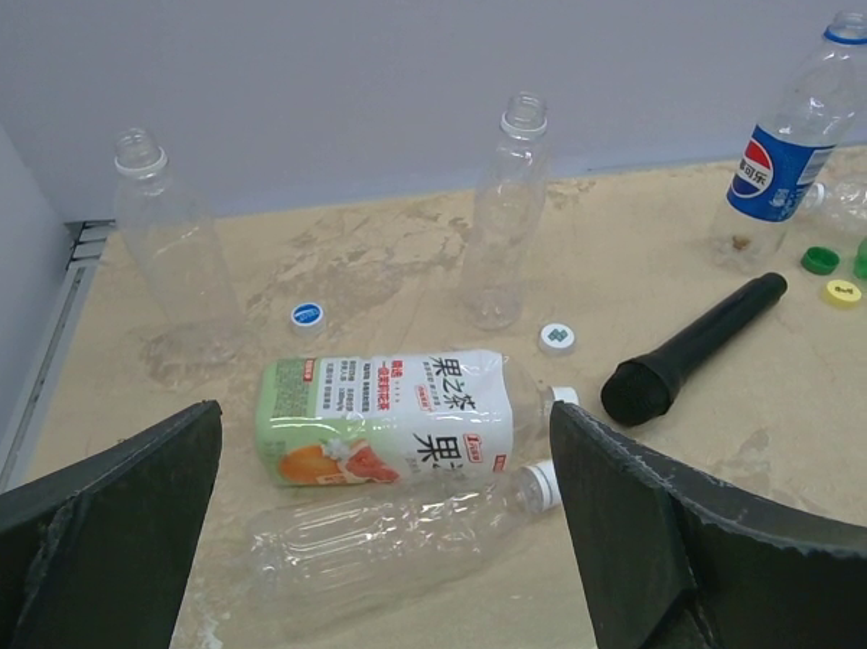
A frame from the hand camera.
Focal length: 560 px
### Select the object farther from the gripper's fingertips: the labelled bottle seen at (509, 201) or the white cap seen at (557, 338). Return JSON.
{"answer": "white cap"}

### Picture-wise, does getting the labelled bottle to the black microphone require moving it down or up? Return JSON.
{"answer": "down"}

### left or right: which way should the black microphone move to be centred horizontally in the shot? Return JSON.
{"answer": "left"}

